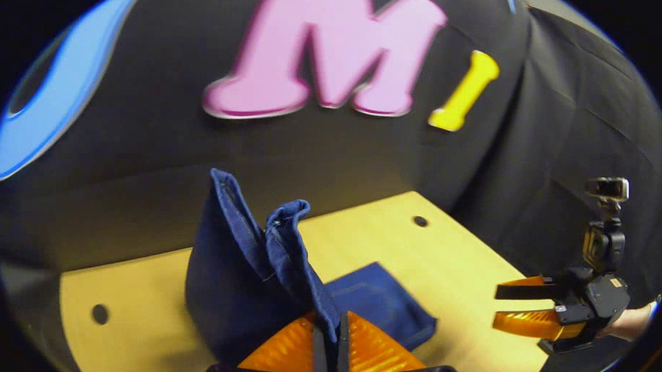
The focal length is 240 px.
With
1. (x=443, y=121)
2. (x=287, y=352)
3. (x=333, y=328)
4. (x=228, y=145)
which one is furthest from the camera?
(x=443, y=121)

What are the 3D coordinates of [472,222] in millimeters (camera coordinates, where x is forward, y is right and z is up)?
(874, 621, -168)

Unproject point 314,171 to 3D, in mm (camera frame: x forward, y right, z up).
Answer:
(397, -28, 29)

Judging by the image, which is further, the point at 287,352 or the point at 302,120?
the point at 302,120

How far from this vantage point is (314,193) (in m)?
0.444

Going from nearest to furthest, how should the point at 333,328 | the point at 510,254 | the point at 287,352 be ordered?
the point at 287,352, the point at 333,328, the point at 510,254

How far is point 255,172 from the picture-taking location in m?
0.319

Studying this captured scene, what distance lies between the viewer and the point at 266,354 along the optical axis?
71 millimetres

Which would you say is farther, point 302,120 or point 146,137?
point 302,120

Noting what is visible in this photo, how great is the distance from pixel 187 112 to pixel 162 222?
0.188 m

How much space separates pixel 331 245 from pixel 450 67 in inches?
21.43

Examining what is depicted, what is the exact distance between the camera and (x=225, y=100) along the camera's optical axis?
8.75 inches

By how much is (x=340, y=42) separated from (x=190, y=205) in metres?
0.320

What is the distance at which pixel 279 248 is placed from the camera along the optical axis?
4.81 inches

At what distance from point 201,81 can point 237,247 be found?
194mm

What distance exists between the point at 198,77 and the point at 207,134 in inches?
3.09

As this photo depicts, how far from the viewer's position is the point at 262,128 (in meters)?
0.278

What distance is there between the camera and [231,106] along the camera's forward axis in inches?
9.14

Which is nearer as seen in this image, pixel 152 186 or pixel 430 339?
pixel 152 186

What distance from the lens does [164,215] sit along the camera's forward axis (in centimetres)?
26.5

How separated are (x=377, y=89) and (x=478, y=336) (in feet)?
1.970

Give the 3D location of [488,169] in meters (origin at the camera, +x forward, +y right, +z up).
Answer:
(0.774, 0.627, 0.094)

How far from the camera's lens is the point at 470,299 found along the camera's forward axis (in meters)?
0.421
